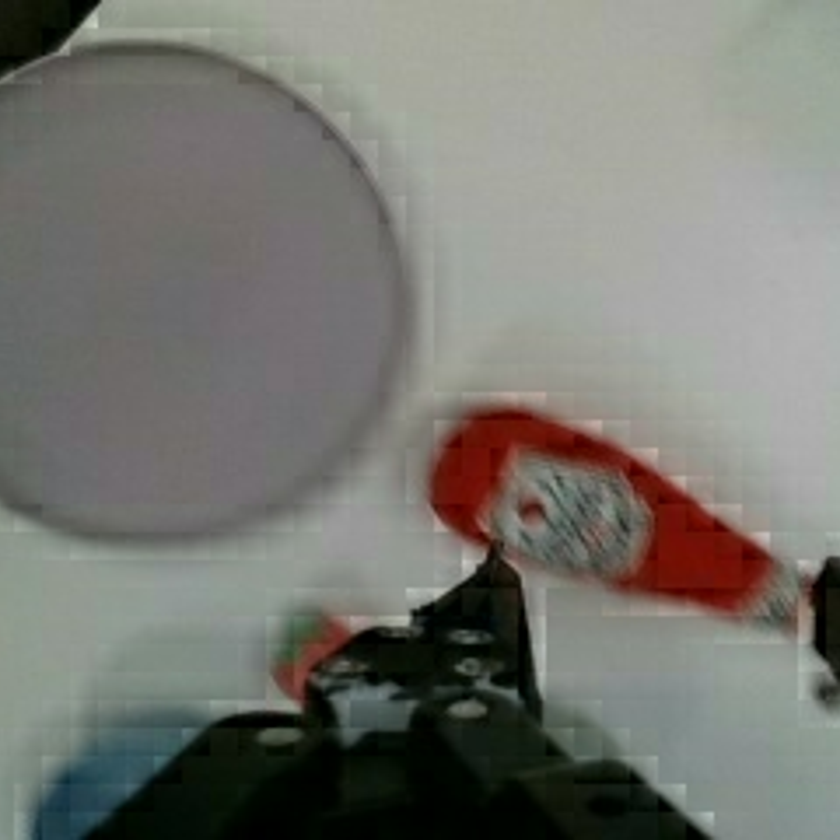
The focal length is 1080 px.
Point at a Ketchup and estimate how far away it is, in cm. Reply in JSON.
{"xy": [607, 530], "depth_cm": 51.7}
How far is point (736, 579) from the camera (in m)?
0.520
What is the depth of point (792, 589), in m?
0.533
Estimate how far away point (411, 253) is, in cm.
55.6
